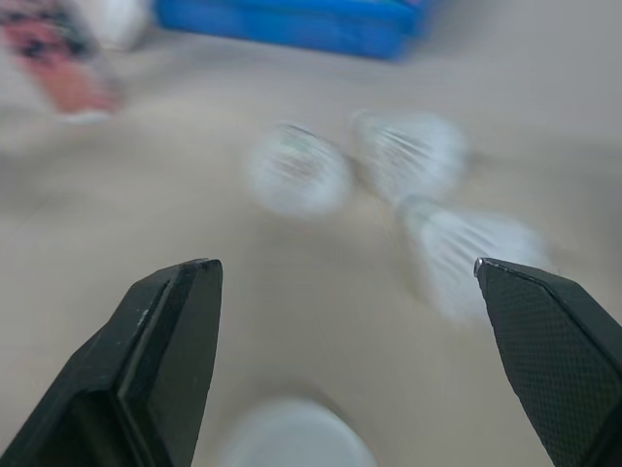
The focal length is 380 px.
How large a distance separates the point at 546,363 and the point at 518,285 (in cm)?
1.7

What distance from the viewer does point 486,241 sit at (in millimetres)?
188

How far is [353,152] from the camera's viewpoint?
28.8 centimetres

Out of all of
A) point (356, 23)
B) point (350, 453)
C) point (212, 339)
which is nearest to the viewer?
point (212, 339)

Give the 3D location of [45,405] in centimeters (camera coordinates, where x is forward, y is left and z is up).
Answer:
(5.5, 3.9, -2.5)

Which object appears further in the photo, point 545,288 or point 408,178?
point 408,178

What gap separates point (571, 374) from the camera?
6.5 cm

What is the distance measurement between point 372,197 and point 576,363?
20.2cm

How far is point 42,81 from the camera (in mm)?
336

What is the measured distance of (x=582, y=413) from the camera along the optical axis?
2.45 inches

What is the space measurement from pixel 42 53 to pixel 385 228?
324 millimetres

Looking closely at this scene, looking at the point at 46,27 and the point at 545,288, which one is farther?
the point at 46,27

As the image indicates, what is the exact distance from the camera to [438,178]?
0.261m

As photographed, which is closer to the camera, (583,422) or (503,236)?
(583,422)

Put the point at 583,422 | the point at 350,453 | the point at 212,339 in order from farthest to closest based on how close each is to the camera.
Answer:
1. the point at 350,453
2. the point at 212,339
3. the point at 583,422

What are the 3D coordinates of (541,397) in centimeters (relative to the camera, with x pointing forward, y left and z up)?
(7.3, -4.4, -3.2)

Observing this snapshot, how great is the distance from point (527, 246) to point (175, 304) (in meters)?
0.184

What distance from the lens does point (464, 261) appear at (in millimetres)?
194

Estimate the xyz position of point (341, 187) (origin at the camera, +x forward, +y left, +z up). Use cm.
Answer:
(26.9, -2.0, 3.3)

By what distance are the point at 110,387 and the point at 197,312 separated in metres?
0.025

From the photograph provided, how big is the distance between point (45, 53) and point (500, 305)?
0.397 meters

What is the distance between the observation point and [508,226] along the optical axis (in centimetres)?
19.4

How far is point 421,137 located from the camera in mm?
242
